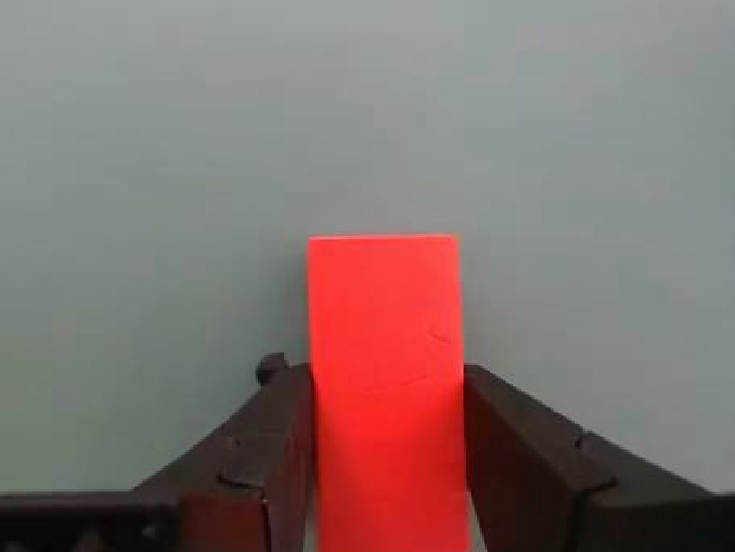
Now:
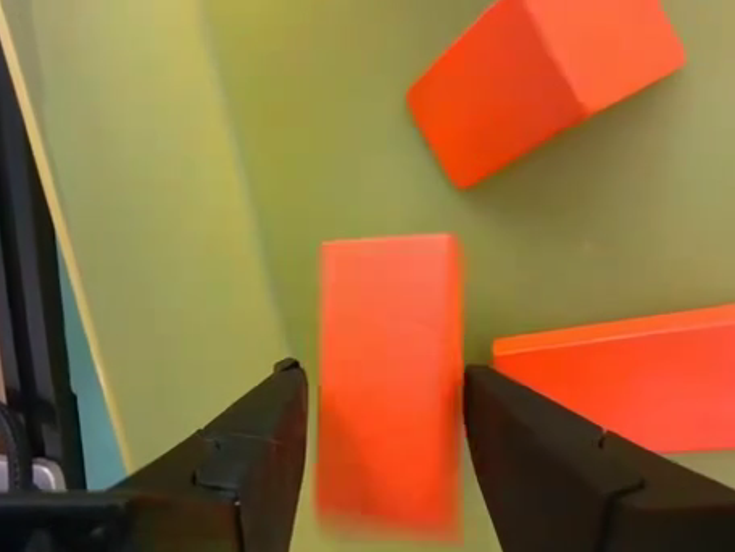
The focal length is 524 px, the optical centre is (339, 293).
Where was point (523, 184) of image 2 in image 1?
out of view
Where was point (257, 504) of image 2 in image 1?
on the gripper
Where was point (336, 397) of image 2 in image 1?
moved
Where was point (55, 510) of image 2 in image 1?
on the gripper
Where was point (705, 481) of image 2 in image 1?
on the gripper
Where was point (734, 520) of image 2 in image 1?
on the gripper
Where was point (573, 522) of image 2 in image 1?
on the gripper
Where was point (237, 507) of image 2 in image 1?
on the gripper
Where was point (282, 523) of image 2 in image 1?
on the gripper
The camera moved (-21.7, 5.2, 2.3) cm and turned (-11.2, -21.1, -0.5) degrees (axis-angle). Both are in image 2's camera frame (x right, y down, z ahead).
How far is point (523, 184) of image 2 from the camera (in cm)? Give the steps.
Same point in image 1: out of view, so can't triangulate
Depth by eye ≈ 13.1 cm
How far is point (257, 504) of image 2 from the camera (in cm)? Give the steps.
Same point in image 1: it moves with the camera, so can't triangulate
Depth by eye ≈ 6.3 cm
